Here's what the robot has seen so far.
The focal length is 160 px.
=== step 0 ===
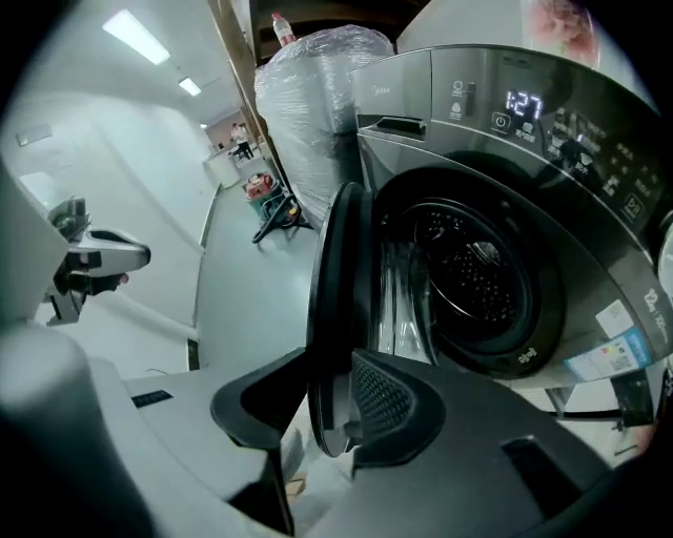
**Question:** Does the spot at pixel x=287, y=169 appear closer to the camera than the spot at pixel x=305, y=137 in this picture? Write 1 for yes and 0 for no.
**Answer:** 0

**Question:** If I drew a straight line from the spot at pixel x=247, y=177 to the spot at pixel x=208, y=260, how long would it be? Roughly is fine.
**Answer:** Looks like 205 centimetres.

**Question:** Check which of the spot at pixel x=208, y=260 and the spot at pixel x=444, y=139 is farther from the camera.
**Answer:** That would be the spot at pixel x=208, y=260.

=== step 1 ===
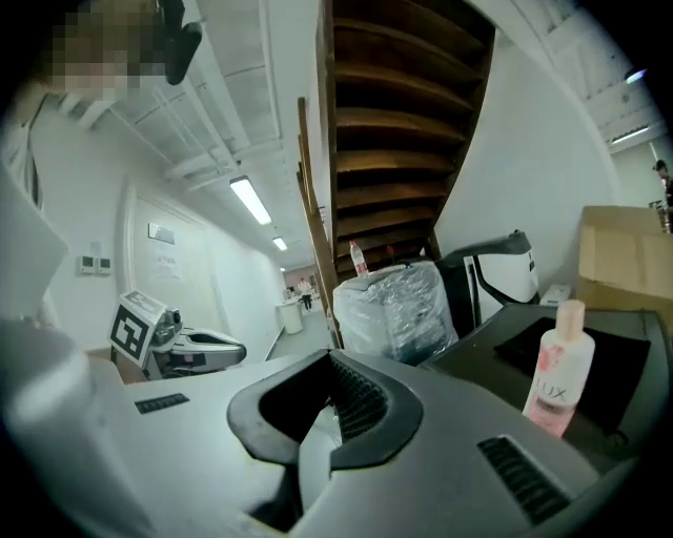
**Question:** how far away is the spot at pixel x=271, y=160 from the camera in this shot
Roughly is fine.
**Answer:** About 146 centimetres from the camera.

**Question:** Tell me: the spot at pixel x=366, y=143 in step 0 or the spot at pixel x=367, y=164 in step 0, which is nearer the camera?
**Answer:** I'd say the spot at pixel x=366, y=143 in step 0.

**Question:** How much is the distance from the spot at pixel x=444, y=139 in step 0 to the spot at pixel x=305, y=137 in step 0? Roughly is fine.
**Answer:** Approximately 58 centimetres.

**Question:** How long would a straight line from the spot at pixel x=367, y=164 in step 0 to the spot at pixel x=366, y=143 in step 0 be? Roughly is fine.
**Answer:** Around 5 centimetres, point to point.

